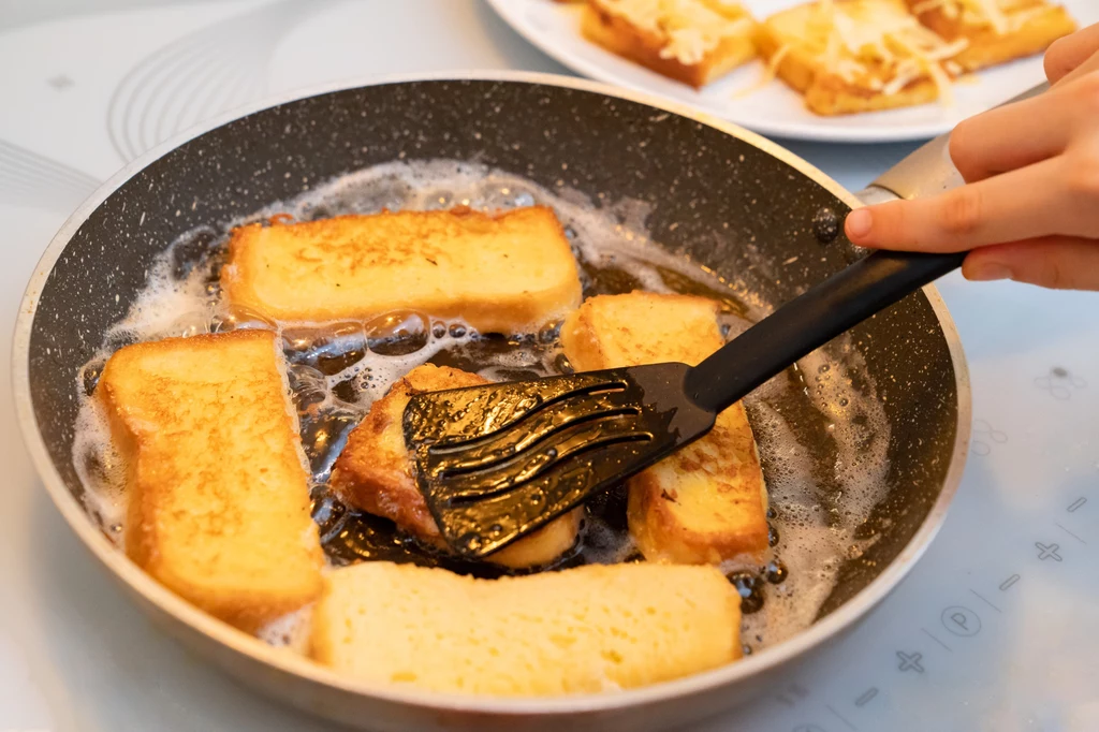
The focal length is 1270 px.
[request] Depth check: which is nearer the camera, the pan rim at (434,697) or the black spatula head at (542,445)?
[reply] the pan rim
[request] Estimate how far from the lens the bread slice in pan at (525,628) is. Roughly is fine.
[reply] ~35 centimeters
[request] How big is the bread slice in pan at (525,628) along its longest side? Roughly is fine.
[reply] ~12 centimeters
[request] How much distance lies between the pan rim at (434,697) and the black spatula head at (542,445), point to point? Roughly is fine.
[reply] ~10 centimeters
